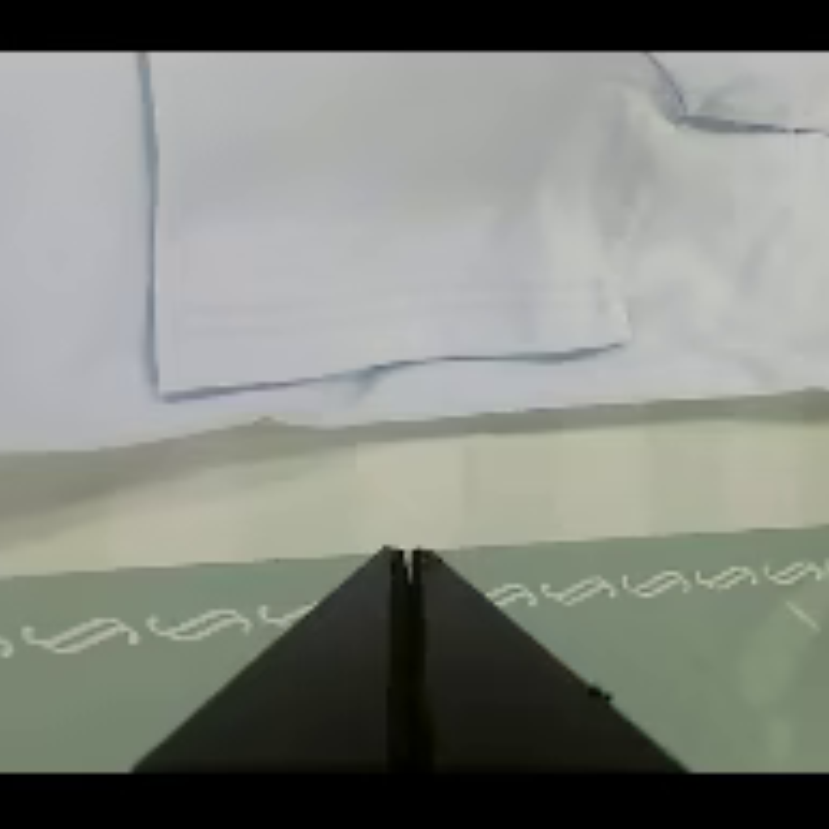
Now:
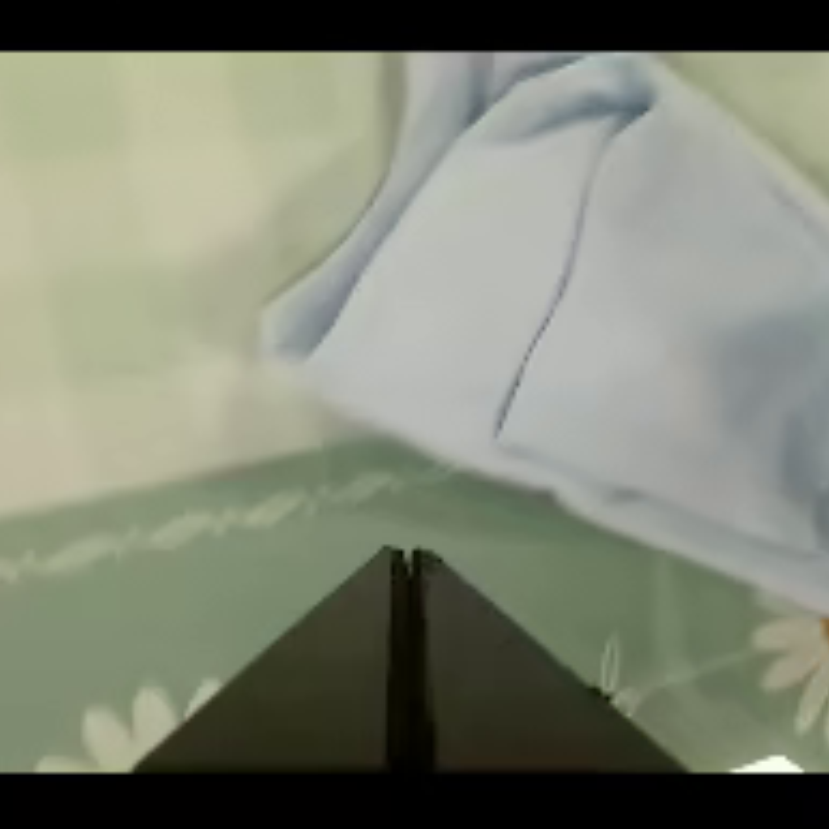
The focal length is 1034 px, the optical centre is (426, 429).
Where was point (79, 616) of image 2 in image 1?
[200, 683]
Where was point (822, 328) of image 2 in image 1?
out of view
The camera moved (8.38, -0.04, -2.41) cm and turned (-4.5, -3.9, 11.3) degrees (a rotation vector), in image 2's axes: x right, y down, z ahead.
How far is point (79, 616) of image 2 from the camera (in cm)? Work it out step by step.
In image 1: (200, 683)
Lens distortion: small
Corrected for the turn = (200, 683) rotated by (4.5, 3.9, -11.3) degrees = (320, 628)
Disparity in x = 320 − 79 = 241 px
Pixels from centre = 320 − 426 = -106 px
Depth = (focal length × move right − pixels from centre × move ahead) / disparity = (1034 × 8.38 − (-106) × (-2.41)) / 241 = (8664.92 − 255.46) / 241 = 8409.46 / 241 = 34.9 cm
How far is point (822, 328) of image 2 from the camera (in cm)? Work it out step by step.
In image 1: out of view, so can't triangulate
Depth by eye ≈ 46.8 cm
